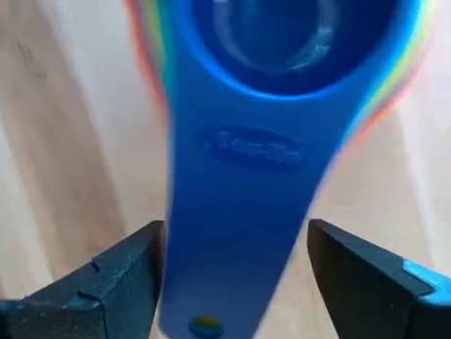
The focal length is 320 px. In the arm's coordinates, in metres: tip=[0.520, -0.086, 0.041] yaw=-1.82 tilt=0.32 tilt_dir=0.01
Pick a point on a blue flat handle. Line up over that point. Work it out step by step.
Blue flat handle: pixel (233, 198)
Going straight down, the gripper lands at: (239, 233)
Gap right in the picture: about -0.002 m
Gap up in the picture: about 0.015 m
Picture right, in the arm's axes = (cos(yaw), sin(yaw)) = (cos(-1.82), sin(-1.82)) = (-0.247, -0.969)
Picture up, in the arm's axes = (-sin(yaw), cos(yaw)) = (0.969, -0.247)
Move = gap right * picture right + gap up * picture up = -0.002 * (-0.247, -0.969) + 0.015 * (0.969, -0.247) = (0.015, -0.002) m
Goal = tip + move = (0.520, -0.086) + (0.015, -0.002) = (0.535, -0.088) m
Length of the move = sqrt(0.015^2 + (-0.002)^2) = 0.015 m
Lined up before the move (within 0.02 m)? 0.015 < 0.02, so yes
